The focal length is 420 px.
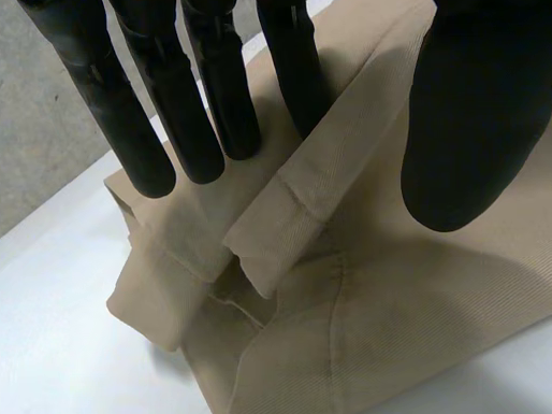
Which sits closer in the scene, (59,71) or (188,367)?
(188,367)

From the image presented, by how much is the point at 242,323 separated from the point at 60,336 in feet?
0.479

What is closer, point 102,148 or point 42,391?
point 42,391

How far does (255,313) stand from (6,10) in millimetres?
565

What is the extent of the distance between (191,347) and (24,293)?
0.246m

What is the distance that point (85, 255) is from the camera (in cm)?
34.8

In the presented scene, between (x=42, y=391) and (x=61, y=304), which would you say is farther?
(x=61, y=304)

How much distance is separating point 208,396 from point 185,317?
3.4 centimetres

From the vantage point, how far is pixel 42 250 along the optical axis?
42.1cm

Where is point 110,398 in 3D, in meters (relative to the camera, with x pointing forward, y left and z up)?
(0.193, 0.077, -0.088)

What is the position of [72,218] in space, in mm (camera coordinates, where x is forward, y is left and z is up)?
(453, 219, -13)

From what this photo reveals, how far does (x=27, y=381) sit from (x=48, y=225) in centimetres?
28.4

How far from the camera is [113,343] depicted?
22.5 cm

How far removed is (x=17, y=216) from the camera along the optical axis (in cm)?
59.5

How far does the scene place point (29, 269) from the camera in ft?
1.294

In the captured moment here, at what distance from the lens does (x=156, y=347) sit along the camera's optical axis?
0.664ft

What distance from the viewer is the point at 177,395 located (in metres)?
0.172

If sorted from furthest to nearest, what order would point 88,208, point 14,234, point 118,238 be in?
point 14,234 > point 88,208 > point 118,238

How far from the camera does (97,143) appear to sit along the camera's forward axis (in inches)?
24.49

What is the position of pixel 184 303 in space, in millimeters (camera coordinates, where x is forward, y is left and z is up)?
(179, 39, -41)

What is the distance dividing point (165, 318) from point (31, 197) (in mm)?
518

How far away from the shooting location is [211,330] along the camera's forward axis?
7.47 inches

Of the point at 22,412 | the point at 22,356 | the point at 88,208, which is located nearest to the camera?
the point at 22,412
